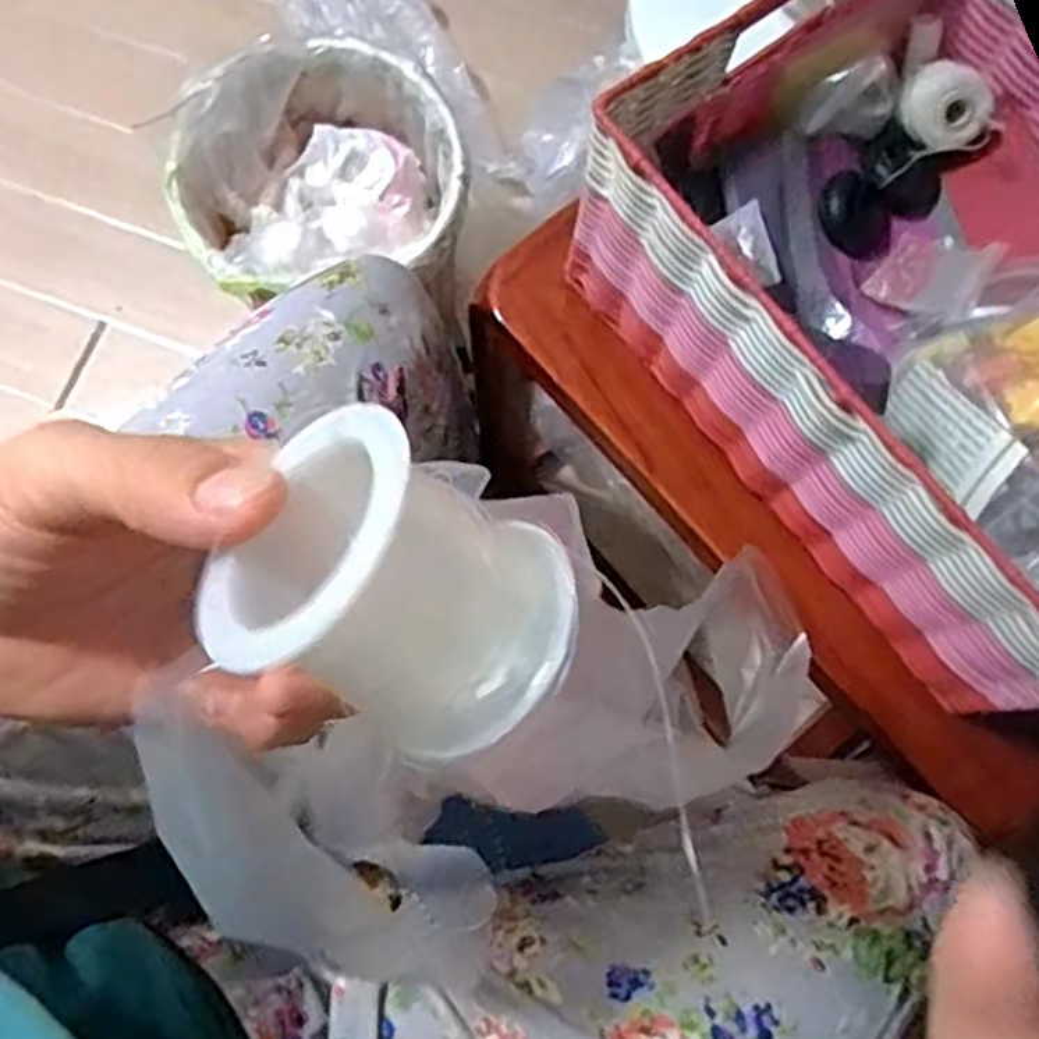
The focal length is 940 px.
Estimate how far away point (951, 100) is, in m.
0.507
